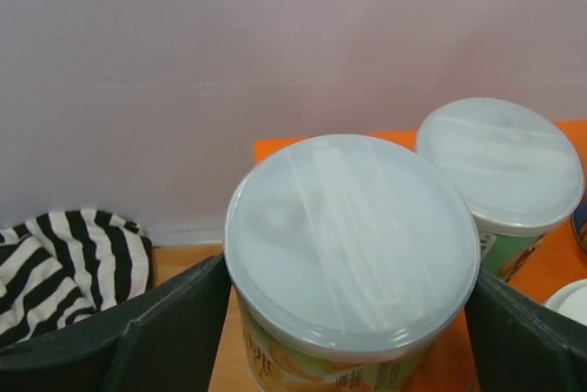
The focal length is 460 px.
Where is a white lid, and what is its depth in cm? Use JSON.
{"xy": [514, 169], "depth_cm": 17.7}
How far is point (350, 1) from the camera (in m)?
0.414
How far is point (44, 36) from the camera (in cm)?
39.3
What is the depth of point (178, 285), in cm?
11.5
